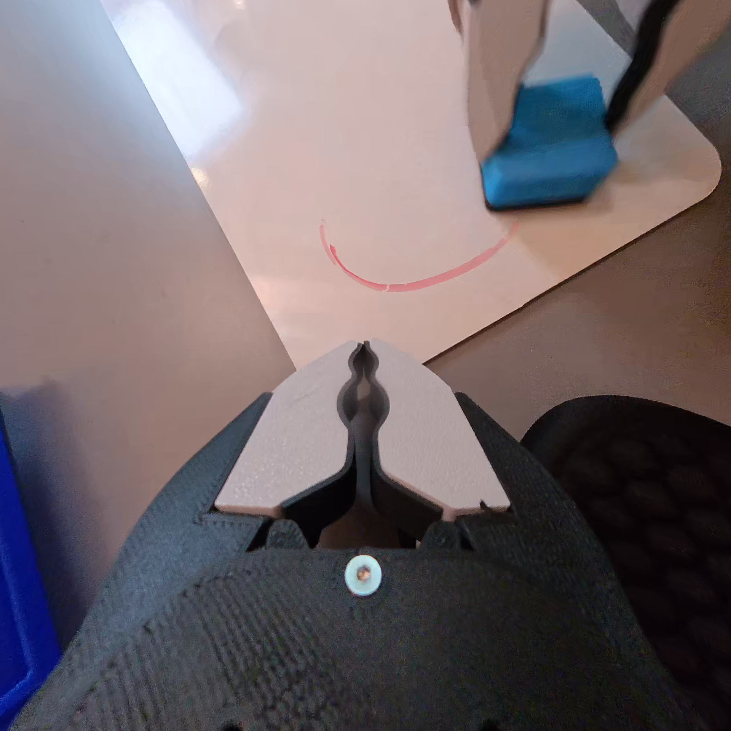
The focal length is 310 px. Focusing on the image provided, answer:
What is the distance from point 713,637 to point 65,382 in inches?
11.46

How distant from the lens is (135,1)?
19.1 centimetres

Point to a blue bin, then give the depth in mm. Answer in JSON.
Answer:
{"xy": [16, 554], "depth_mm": 127}

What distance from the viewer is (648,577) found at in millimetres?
111

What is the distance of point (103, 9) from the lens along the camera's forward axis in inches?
7.58

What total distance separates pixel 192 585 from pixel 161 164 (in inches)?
8.34

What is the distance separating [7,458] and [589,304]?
28.6 cm

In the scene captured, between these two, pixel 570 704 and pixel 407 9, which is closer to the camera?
pixel 570 704

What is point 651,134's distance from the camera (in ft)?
0.51

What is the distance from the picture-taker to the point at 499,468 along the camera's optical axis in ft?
0.24

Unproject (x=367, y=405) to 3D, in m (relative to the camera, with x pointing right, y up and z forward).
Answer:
(0.001, -0.019, 0.146)

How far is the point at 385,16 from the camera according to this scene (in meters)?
0.18

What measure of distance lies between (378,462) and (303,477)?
0.70 inches

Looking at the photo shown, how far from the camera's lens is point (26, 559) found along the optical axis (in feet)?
0.44

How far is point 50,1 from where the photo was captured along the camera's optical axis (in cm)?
19.7

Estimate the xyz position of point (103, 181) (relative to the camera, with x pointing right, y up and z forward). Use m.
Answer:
(-0.148, 0.104, 0.174)

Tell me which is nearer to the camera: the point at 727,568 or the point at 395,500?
the point at 395,500

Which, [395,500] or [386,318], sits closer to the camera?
[395,500]
